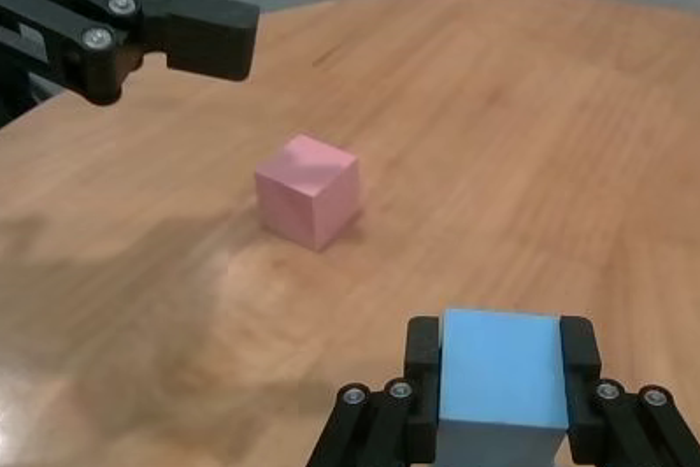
**Is the pink block's width under 3.1 cm?**
No.

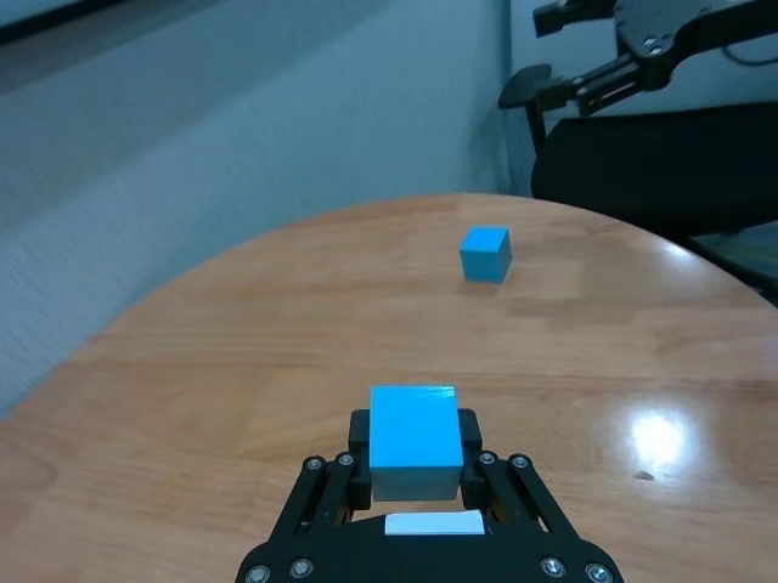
**Is the blue block located at <415, 419>'s width under 5 cm?**
Yes.

